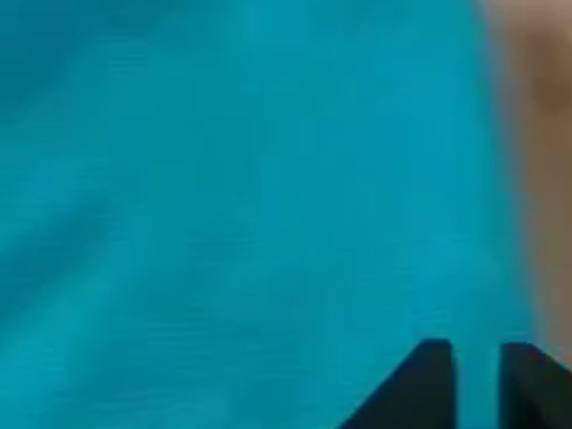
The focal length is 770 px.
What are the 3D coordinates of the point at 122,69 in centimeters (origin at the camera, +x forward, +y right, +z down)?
(19.9, -3.9, -3.5)

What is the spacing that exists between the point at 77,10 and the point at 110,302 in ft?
0.262

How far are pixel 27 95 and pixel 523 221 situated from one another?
4.76 inches

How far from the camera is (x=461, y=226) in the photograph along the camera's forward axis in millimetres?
171

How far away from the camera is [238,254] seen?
0.172 meters

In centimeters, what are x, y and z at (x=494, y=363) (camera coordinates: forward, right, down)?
(15.2, 4.3, 3.1)

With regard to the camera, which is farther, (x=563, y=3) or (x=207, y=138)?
(x=563, y=3)

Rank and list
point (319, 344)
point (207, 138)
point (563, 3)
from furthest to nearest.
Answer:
point (563, 3)
point (207, 138)
point (319, 344)

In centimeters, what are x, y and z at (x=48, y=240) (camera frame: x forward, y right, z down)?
(17.4, -4.9, 0.6)

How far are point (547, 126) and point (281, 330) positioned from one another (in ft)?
0.298

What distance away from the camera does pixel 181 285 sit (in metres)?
0.169

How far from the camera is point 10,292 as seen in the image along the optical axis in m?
0.168

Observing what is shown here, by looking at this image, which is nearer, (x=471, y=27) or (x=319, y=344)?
(x=319, y=344)

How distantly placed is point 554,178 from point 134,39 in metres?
0.111

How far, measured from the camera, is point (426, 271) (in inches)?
6.51

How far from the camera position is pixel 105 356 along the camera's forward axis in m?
0.160

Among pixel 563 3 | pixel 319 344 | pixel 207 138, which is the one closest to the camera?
pixel 319 344

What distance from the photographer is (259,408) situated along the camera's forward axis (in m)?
0.152

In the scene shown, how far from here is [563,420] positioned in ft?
0.240

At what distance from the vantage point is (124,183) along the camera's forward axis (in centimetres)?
18.3

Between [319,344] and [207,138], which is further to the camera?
[207,138]

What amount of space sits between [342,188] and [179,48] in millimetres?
58

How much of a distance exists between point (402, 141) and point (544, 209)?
0.127 ft
